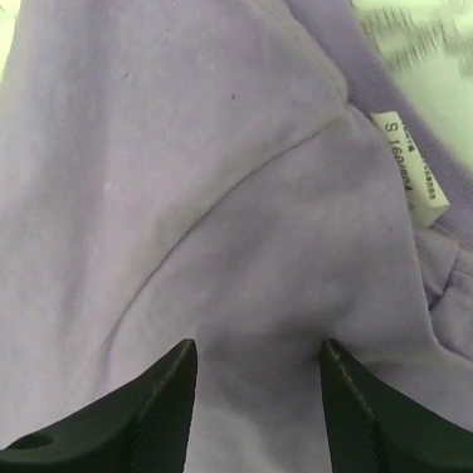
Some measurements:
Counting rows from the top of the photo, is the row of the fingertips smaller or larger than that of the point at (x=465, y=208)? Larger.
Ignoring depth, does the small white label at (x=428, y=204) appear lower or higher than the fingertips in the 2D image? Higher.
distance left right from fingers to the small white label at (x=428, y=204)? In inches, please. Right 1.8 in.
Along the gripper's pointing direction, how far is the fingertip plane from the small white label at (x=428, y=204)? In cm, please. 2.0 cm.
